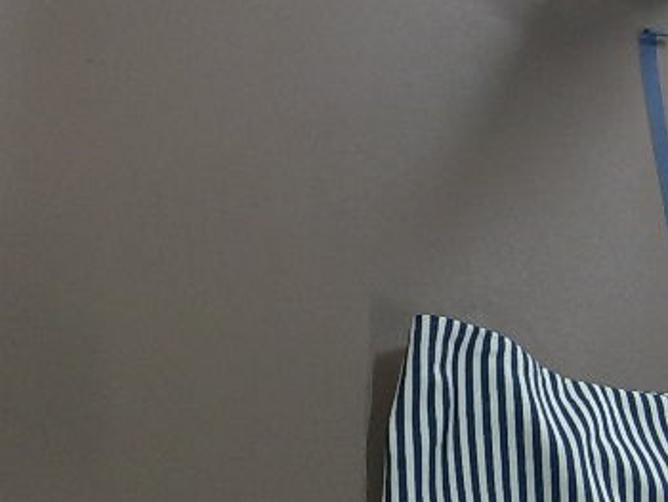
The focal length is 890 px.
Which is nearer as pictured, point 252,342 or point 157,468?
point 157,468

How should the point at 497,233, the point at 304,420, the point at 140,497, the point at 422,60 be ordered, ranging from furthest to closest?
the point at 422,60 > the point at 497,233 > the point at 304,420 > the point at 140,497

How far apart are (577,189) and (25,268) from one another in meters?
0.25

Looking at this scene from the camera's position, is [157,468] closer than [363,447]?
Yes

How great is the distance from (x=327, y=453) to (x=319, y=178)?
0.12m

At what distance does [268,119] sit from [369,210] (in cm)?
6.2

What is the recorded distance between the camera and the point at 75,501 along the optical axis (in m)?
0.32

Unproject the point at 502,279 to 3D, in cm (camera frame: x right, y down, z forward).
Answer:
(7.4, 1.3, 39.5)

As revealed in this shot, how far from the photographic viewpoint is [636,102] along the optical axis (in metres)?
0.45

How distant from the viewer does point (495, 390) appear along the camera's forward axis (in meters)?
0.36

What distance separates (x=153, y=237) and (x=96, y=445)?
3.51 inches

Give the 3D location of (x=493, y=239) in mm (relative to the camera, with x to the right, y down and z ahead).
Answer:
(72, -5, 402)

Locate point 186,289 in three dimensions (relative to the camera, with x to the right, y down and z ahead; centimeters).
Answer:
(-6.0, 1.6, 35.9)

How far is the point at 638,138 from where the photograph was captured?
0.44m

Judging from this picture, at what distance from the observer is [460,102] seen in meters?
0.43

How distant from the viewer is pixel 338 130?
1.340 ft

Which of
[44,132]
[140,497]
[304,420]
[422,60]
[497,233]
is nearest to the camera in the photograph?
[140,497]

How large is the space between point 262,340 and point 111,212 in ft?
0.27

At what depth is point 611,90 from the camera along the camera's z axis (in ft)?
1.49

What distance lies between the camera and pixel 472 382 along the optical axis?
1.182 ft

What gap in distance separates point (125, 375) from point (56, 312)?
0.122 ft

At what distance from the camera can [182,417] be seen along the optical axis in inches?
13.25

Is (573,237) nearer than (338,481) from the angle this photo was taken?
No
